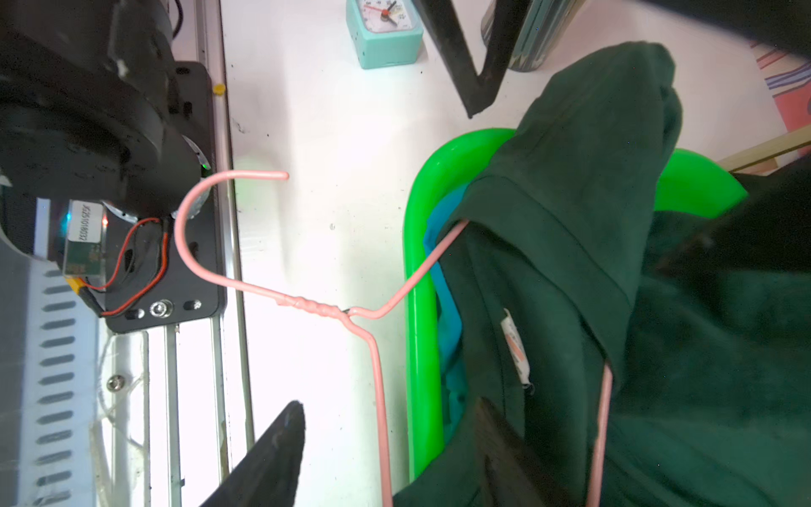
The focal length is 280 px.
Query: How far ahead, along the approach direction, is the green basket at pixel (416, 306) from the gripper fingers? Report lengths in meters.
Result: 0.053
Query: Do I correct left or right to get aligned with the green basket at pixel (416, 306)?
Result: right
